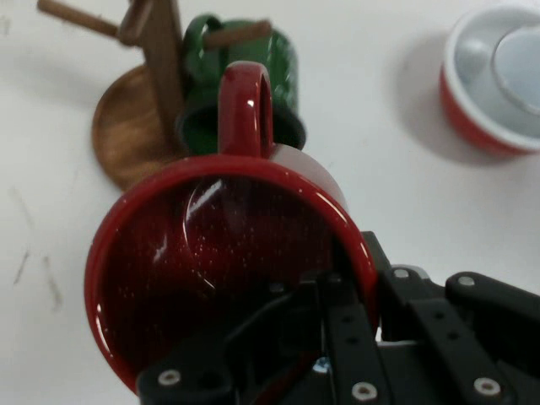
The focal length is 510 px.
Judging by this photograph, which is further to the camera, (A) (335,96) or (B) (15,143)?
(A) (335,96)

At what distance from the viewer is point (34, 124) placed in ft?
1.43

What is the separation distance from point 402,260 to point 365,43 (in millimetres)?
222

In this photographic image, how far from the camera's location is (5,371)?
37.4 cm

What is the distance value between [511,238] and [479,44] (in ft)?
0.58

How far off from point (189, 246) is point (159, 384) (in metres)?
0.12

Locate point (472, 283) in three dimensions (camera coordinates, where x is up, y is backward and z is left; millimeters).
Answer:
(-23, -147, -58)

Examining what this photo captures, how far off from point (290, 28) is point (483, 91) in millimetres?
189

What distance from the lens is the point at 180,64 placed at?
0.33 meters

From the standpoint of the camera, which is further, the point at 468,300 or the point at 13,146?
the point at 13,146

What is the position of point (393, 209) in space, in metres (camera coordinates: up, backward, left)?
(-0.007, -0.449, -0.108)

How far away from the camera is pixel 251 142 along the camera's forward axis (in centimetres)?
17.2

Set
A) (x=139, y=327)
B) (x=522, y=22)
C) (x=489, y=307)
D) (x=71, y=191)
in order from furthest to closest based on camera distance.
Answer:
(x=522, y=22) → (x=71, y=191) → (x=139, y=327) → (x=489, y=307)

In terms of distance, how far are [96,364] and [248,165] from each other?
0.29 metres

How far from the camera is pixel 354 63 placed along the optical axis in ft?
1.64

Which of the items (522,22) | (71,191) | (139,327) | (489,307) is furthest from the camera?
(522,22)

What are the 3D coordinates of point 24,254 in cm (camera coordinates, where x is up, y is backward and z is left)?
(-4.1, -40.0, 19.1)

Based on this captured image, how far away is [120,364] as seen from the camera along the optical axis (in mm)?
175

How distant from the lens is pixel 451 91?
432 millimetres

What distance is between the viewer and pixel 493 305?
0.14m

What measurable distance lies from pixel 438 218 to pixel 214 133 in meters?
0.21

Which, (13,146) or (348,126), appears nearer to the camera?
(13,146)

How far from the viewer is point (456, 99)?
429 millimetres
